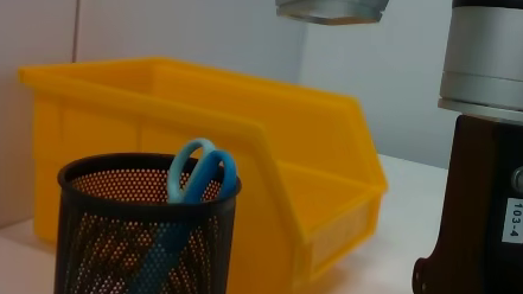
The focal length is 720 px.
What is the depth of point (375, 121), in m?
0.936
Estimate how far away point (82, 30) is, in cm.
55.1
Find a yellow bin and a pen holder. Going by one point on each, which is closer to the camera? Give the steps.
Yellow bin: pixel (299, 142), depth ~ 54.5 cm
Pen holder: pixel (127, 243), depth ~ 31.1 cm
Depths: 31.1 < 54.5
Answer: pen holder
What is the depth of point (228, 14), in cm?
74.3
